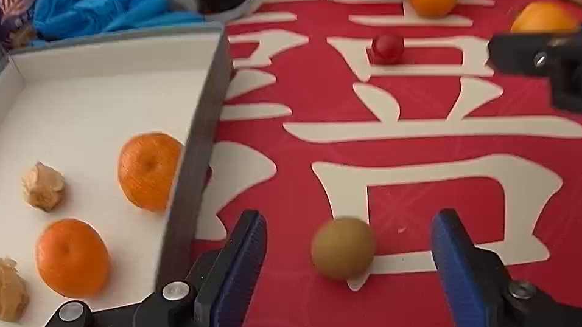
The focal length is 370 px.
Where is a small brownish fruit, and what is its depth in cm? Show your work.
Location: (343, 248)
Edges: (310, 257), (375, 242)
Span in the image = √((375 - 310)² + (257 - 242)²) = 67 px
Physical span ≈ 2.6 cm
Depth = focal length × physical span / span in the image = 370 × 2.6 / 67 = 14.4 cm
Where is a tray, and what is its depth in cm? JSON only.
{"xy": [199, 134], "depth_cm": 16.9}
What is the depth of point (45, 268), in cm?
10.7
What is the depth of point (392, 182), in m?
0.181
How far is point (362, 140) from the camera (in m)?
0.200
